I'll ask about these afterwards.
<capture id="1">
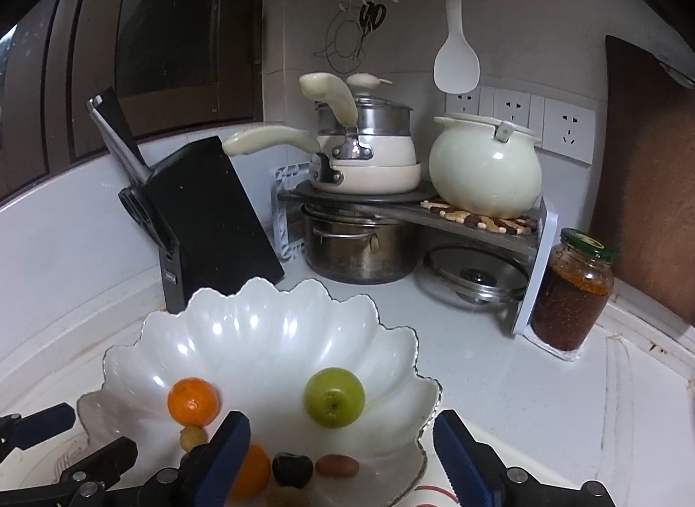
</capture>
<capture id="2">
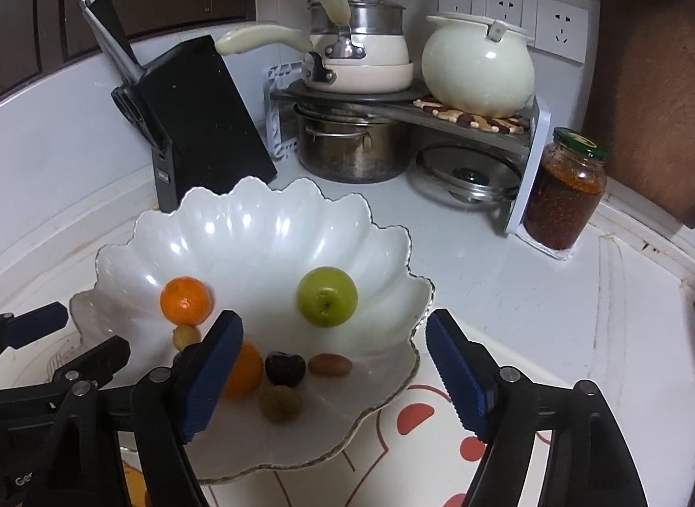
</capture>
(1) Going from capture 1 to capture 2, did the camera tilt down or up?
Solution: down
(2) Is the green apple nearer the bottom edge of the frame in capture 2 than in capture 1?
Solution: no
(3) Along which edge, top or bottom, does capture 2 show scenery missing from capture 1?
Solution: bottom
